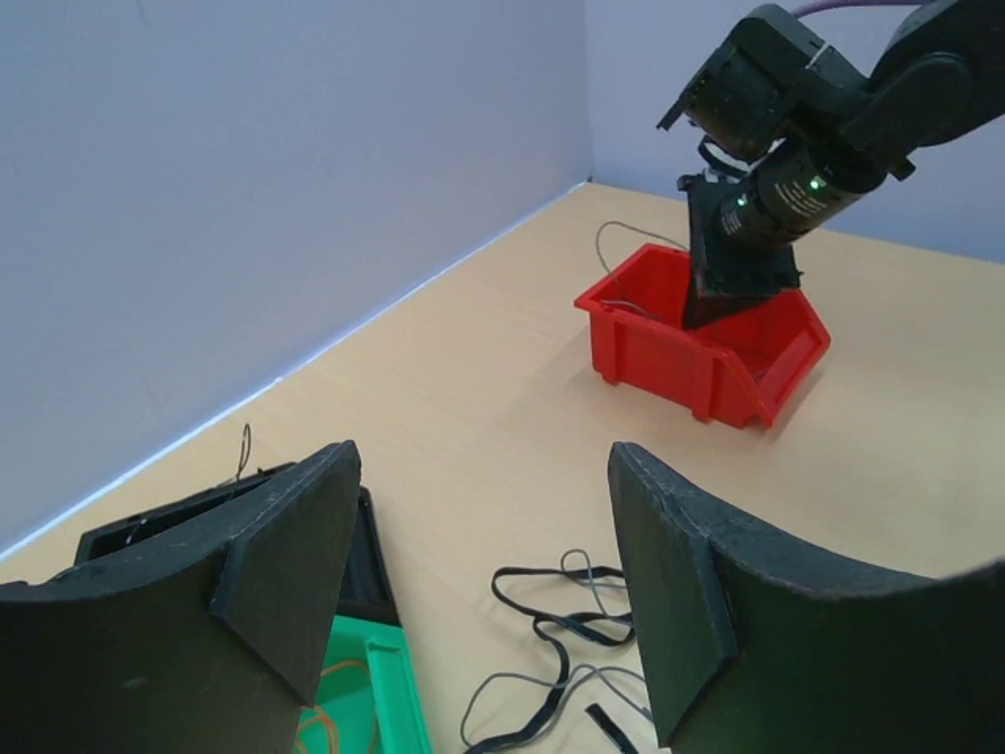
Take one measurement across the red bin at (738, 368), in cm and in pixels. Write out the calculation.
True size ≈ 19.2 cm
Opposite edges: (578, 297), (806, 375)
Size in the image = sqrt((806 - 578)^2 + (375 - 297)^2) = 241 px
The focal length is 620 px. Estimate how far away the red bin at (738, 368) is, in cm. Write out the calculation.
Distance = focal length * true size / size in the image = 620 * 19.2 / 241 = 49.4 cm
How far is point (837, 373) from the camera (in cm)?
52.7
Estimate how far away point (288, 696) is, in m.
0.102
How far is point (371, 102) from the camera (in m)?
0.607
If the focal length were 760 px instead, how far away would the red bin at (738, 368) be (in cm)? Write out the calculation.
Distance = focal length * true size / size in the image = 760 * 19.2 / 241 = 60.5 cm
